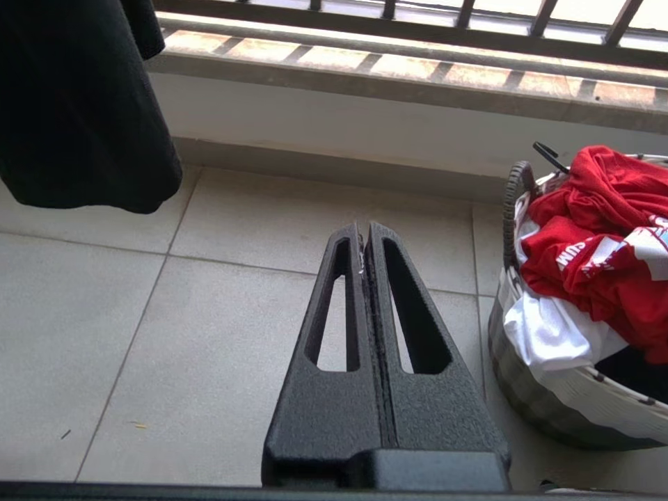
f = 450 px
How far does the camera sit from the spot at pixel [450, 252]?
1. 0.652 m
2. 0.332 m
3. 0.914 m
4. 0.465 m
3
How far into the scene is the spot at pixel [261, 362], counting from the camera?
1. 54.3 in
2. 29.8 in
2
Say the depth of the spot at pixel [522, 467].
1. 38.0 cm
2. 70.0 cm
2
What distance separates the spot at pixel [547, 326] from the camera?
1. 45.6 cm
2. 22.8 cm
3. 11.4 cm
1
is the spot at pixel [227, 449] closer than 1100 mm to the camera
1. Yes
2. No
1
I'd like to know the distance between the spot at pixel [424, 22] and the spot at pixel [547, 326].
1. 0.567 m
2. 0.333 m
1
